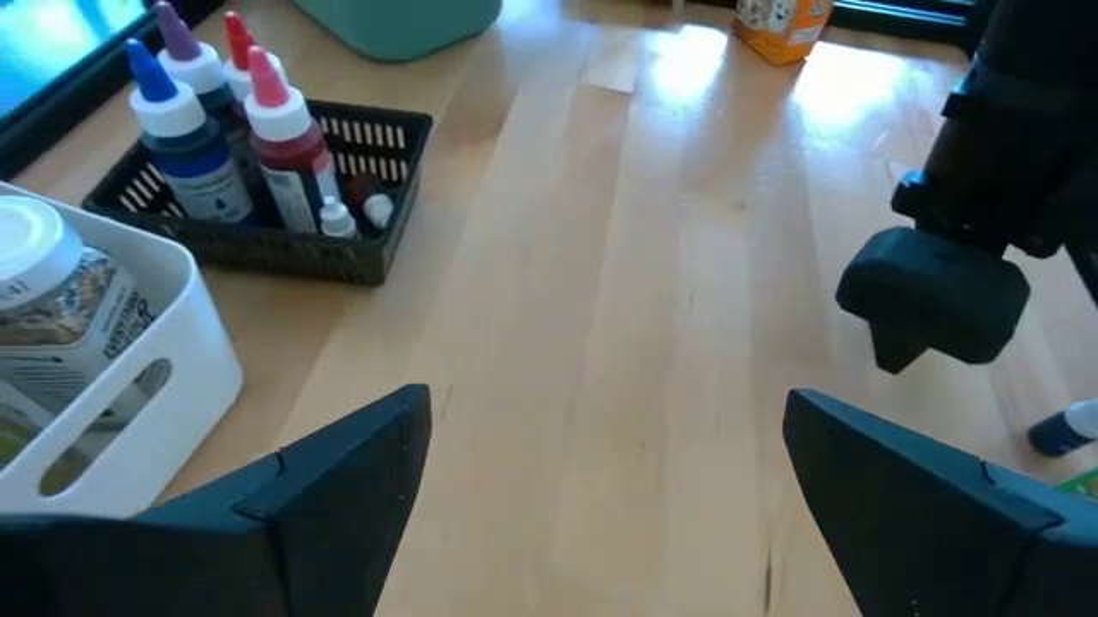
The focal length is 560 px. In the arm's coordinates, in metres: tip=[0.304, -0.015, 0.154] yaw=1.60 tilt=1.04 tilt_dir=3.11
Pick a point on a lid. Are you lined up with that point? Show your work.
Lid: at (40, 240)
Spot straight below the gripper: (537, 599)
Error right in the image ~ -0.184 m
Error up in the image ~ 0.085 m
Image right, in the arm's axes = (cos(yaw), sin(yaw)) = (cos(1.60), sin(1.60)) = (-0.029, 1.000)
Image up, in the arm's axes = (-sin(yaw), cos(yaw)) = (-1.000, -0.029)
Move = error right * image right + error up * image up = -0.184 * (-0.029, 1.000) + 0.085 * (-1.000, -0.029) = (-0.080, -0.186) m
Goal = tip + move = (0.304, -0.015) + (-0.080, -0.186) = (0.224, -0.201) m
Length of the move = sqrt((-0.080)**2 + (-0.186)**2) = 0.202 m
Lined up (within 0.02 m)? 0.202 >= 0.02, so no
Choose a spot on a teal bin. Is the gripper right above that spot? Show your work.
Teal bin: at (395, 28)
Spot straight below the gripper: (537, 599)
Error right in the image ~ -0.125 m
Error up in the image ~ 0.397 m
Image right, in the arm's axes = (cos(yaw), sin(yaw)) = (cos(1.60), sin(1.60)) = (-0.029, 1.000)
Image up, in the arm's axes = (-sin(yaw), cos(yaw)) = (-1.000, -0.029)
Move = error right * image right + error up * image up = -0.125 * (-0.029, 1.000) + 0.397 * (-1.000, -0.029) = (-0.393, -0.137) m
Goal = tip + move = (0.304, -0.015) + (-0.393, -0.137) = (-0.089, -0.152) m
Length of the move = sqrt((-0.393)**2 + (-0.137)**2) = 0.416 m
Lined up (within 0.02 m)? 0.416 >= 0.02, so no
